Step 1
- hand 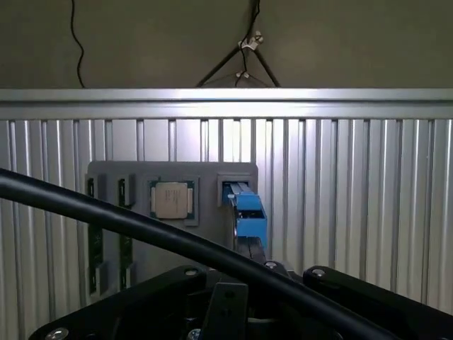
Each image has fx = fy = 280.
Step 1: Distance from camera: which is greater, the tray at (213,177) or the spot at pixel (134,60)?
The spot at pixel (134,60)

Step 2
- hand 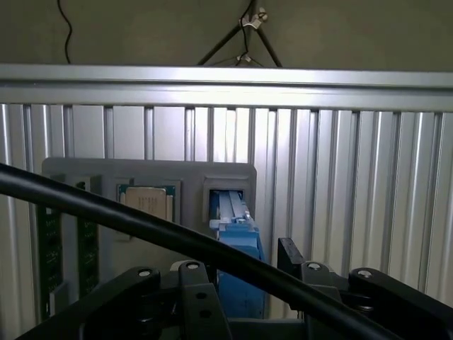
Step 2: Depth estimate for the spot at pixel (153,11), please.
About 42.4 in

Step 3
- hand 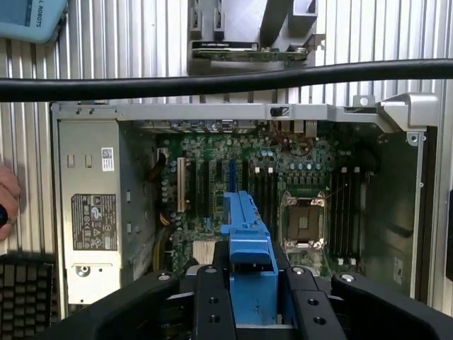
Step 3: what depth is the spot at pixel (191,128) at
About 15.0 in

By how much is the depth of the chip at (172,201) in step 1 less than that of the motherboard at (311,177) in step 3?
5.0 in

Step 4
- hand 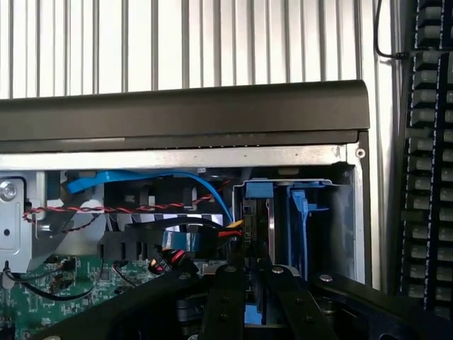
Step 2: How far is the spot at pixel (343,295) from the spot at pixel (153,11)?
About 48.5 in

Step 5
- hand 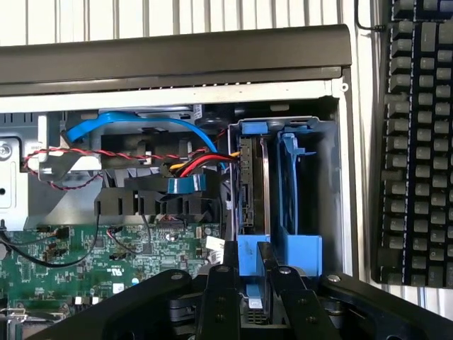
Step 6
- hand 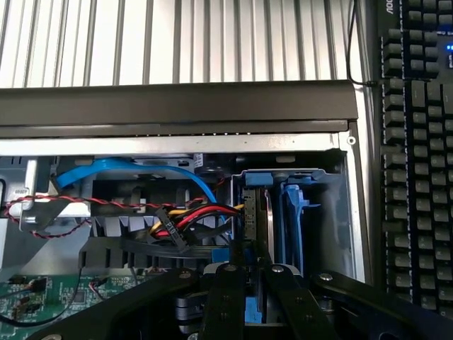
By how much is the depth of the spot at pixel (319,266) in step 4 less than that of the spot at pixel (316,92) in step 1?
5.1 in

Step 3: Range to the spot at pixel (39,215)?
About 19.2 in

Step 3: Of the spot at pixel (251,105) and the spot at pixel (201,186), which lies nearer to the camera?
The spot at pixel (251,105)

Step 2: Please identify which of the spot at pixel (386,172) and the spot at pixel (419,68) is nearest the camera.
The spot at pixel (386,172)

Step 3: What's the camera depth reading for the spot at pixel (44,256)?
About 19.2 in

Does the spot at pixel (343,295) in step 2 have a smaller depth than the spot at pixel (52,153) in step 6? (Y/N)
Y

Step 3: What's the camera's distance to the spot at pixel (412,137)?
About 11.8 in

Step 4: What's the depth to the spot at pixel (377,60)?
About 12.3 in

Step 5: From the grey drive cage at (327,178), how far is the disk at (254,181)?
About 2.4 in

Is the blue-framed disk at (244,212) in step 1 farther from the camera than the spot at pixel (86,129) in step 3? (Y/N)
N

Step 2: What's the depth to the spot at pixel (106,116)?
About 10.6 in

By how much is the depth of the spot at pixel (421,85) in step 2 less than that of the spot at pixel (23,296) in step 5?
2.9 in

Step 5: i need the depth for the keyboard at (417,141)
About 11.6 in

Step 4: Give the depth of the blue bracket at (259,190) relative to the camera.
About 6.6 in

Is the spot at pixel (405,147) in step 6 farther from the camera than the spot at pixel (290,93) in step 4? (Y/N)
Y

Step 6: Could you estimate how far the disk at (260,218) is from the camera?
About 6.9 in

